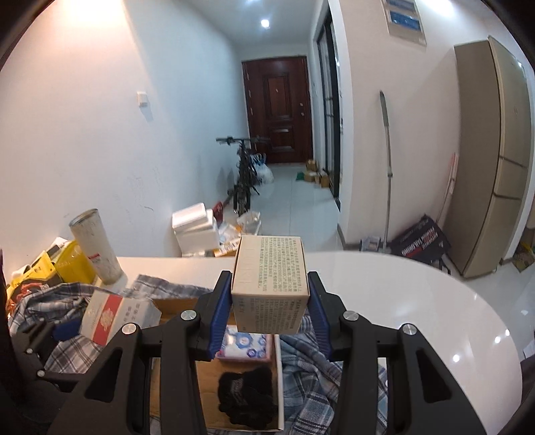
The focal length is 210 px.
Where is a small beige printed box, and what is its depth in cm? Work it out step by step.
Location: (269, 284)
Edges: (231, 284), (308, 285)
Span in the image = √((308 − 231)² + (285 − 284)²) = 77 px
True span ≈ 4.1 cm
Distance from the camera = focal length × true span / span in the image = 210 × 4.1 / 77 = 11.2 cm
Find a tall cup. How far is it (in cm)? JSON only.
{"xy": [97, 246], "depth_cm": 32.7}
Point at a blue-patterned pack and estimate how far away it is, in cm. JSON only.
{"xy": [246, 345], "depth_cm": 22.1}
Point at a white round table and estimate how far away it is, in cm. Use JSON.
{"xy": [418, 301], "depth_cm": 26.9}
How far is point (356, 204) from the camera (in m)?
1.337
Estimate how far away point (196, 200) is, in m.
1.742
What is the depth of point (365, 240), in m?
1.432
